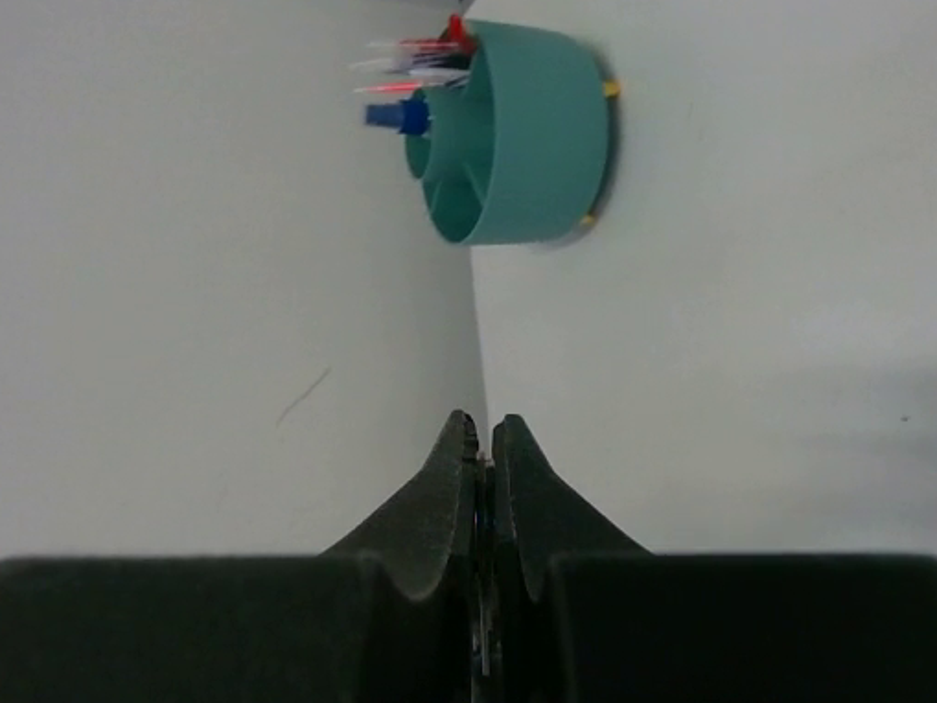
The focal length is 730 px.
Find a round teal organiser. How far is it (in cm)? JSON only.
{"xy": [510, 159], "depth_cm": 43.1}
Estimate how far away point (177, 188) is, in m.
0.70
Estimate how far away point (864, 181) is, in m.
0.31
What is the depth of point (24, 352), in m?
0.64
